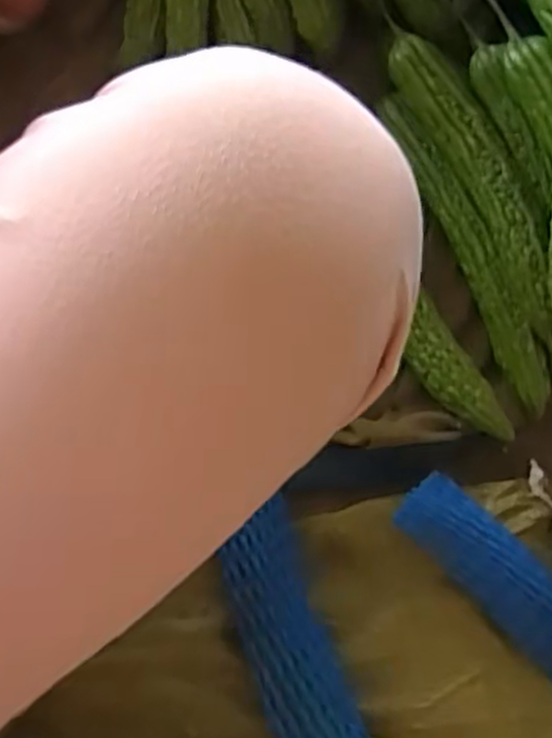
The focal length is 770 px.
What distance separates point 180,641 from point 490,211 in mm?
389

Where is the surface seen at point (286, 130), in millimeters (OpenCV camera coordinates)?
(3, -67, 210)

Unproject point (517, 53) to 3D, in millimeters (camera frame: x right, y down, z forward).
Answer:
(169, -221, 506)

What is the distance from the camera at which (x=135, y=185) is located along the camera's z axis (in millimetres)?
209

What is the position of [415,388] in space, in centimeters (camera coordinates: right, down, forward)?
(11.0, 1.3, 59.6)

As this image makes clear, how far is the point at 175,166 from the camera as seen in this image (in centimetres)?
20.7

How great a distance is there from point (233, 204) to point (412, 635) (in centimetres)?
45.1

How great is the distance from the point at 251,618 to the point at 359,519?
0.340 ft

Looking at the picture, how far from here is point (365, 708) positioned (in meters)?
0.569

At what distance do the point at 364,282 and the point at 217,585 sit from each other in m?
0.410

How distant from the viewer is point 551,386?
1.922 feet

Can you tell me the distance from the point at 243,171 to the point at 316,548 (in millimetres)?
430

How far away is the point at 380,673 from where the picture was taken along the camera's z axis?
1.879ft

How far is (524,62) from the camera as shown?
19.75 inches

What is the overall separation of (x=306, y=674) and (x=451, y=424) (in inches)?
7.91

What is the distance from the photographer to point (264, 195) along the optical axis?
205mm

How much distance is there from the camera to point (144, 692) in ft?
1.871

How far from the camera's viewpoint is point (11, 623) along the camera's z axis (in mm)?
303
